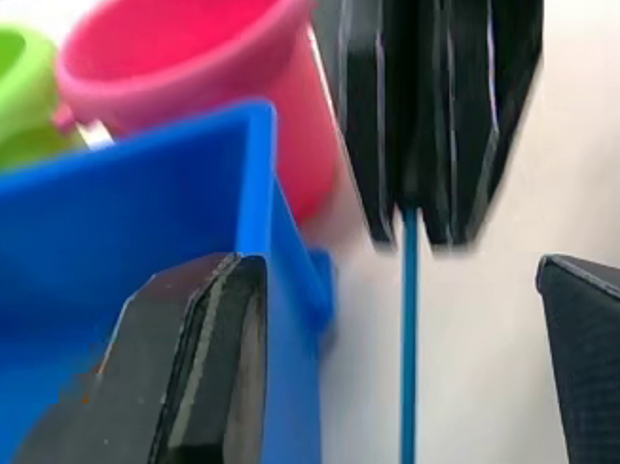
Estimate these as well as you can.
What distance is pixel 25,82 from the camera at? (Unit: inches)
12.9
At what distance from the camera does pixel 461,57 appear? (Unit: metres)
0.112
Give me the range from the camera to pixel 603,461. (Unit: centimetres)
7.3
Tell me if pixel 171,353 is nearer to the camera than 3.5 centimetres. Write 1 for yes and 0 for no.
0
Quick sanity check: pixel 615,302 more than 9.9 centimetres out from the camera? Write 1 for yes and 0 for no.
0
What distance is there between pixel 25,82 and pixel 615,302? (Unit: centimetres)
30.4
